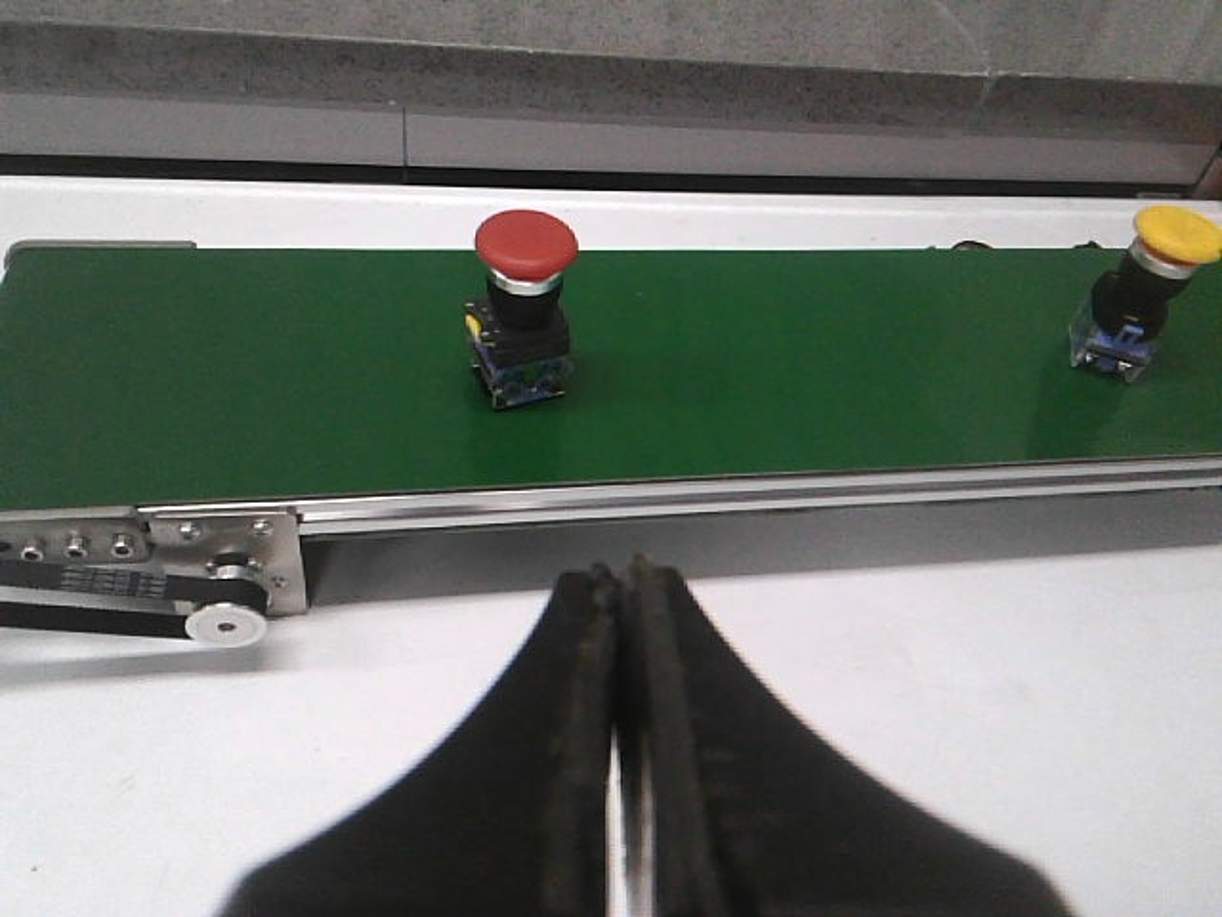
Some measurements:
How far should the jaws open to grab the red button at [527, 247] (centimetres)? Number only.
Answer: 3.7
